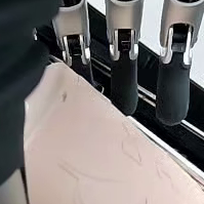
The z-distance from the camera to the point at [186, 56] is 6.0 inches.
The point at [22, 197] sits 3.0 inches from the camera.
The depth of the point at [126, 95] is 6.9 inches.
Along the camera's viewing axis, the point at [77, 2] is 5.5 inches out.
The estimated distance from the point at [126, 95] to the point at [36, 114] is 3.3 inches.
